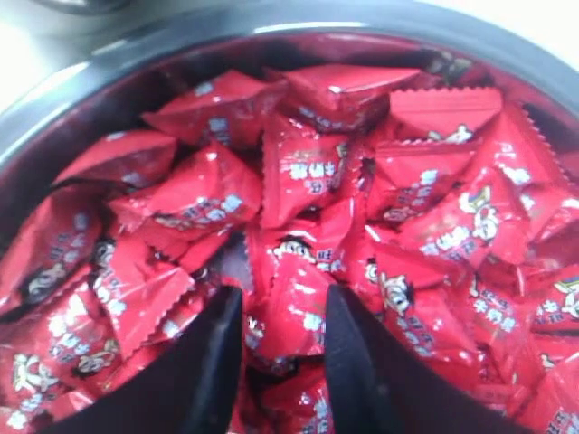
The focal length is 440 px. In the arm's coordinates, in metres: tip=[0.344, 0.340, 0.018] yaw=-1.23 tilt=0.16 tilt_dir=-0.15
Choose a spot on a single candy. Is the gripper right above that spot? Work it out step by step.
Single candy: pixel (292, 317)
Where the gripper would land: (284, 307)
Gap right in the picture ≈ 0.002 m
Gap up in the picture ≈ -0.003 m
Picture right, in the arm's axes = (cos(yaw), sin(yaw)) = (cos(-1.23), sin(-1.23)) = (0.334, -0.942)
Picture up, in the arm's axes = (-sin(yaw), cos(yaw)) = (0.942, 0.334)
Move = gap right * picture right + gap up * picture up = 0.002 * (0.334, -0.942) + (-0.003) * (0.942, 0.334) = (-0.002, -0.003) m
Goal = tip + move = (0.344, 0.340) + (-0.002, -0.003) = (0.342, 0.337) m
Length of the move = sqrt((-0.002)^2 + (-0.003)^2) = 0.004 m
Lined up (within 0.02 m)? 0.004 < 0.02, so yes
